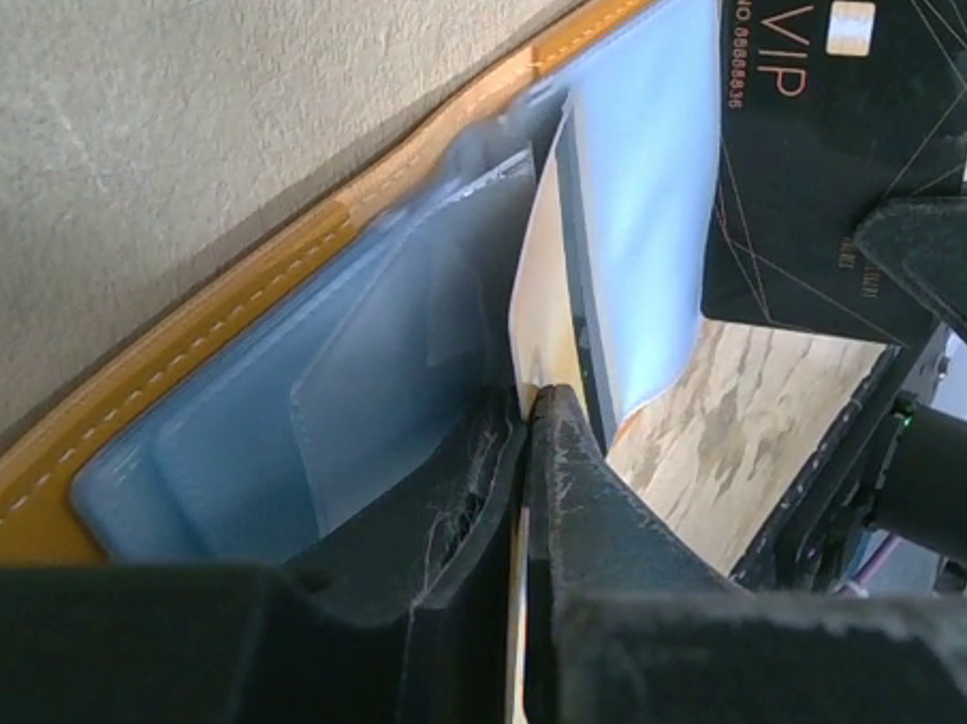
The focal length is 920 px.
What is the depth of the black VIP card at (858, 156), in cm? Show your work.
Physical size ≈ 5.2 cm
Endpoints: (720, 147), (965, 164)
Size in the image = √((965 - 720)² + (164 - 147)²) = 246 px
Depth = focal length × physical size / size in the image = 920 × 5.2 / 246 = 19.4 cm
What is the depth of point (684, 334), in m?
0.222
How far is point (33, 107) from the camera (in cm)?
8.8
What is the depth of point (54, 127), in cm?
9.0
